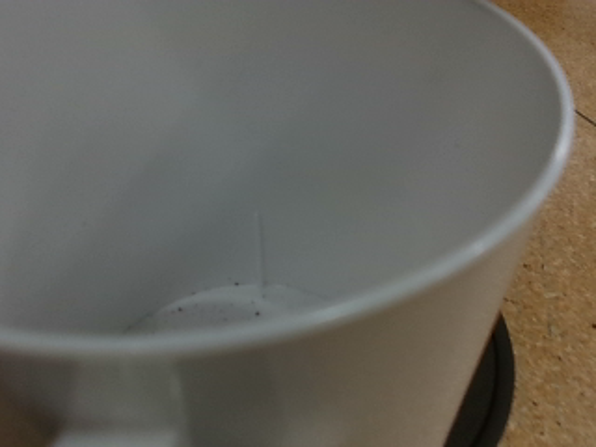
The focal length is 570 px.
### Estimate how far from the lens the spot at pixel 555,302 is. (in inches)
8.5

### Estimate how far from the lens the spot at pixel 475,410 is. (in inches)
5.8

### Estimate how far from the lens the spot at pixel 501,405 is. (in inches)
5.9

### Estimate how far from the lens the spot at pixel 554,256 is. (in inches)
9.2

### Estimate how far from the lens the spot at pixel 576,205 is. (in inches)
10.2

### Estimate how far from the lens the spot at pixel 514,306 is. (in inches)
8.4

